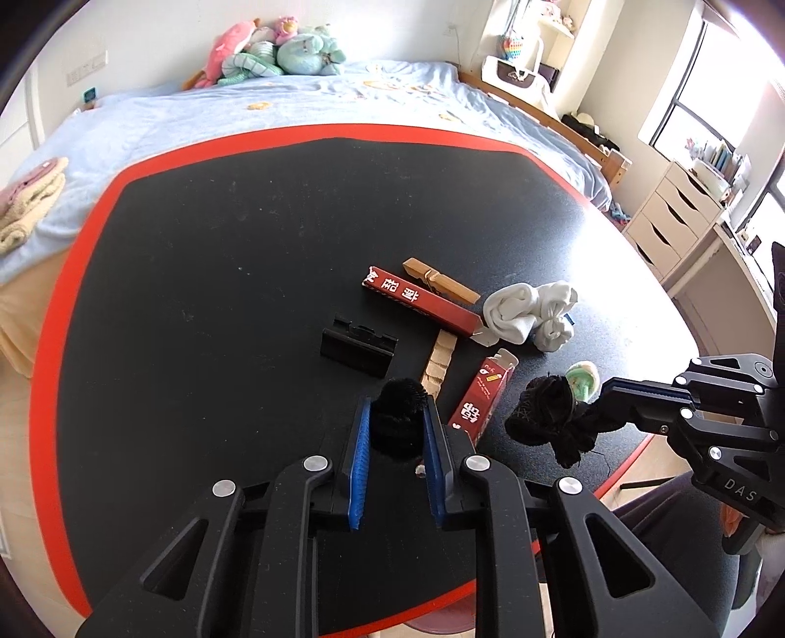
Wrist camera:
Which fits the blank to make this true, closer to or farther from: 'the black fuzzy ball is ___ the camera than the torn cardboard strip'?
Closer to.
In a depth map from this camera where larger values mean farther, would the torn cardboard strip have a larger value than the black fuzzy ball?
Yes.
If a horizontal line sweeps up the photo from its bottom edge, which would it touch first, the wooden clip seen at (440, 281) or the black fuzzy ball?
The black fuzzy ball.
